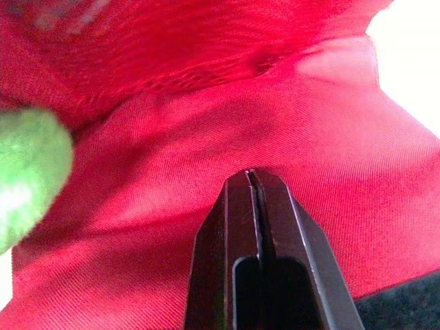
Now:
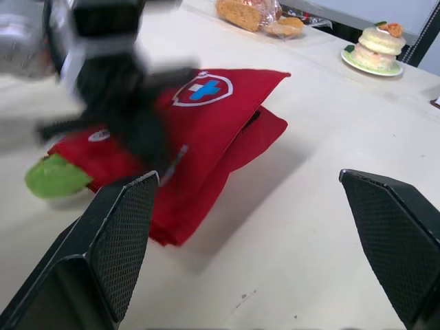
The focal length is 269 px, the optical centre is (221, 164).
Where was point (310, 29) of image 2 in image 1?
out of view
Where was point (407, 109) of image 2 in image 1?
out of view
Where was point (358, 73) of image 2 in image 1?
out of view
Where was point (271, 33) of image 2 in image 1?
out of view
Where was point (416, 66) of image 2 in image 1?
out of view
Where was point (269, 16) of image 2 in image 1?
out of view
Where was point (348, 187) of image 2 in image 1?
on the gripper
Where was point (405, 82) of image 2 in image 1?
out of view
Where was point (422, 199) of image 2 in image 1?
on the gripper
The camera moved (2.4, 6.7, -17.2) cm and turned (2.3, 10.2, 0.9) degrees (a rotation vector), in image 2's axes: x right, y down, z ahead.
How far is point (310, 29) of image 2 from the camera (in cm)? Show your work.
Match in image 1: out of view, so can't triangulate
Depth by eye ≈ 66.9 cm
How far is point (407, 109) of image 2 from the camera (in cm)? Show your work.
Match in image 1: out of view, so can't triangulate
Depth by eye ≈ 43.8 cm
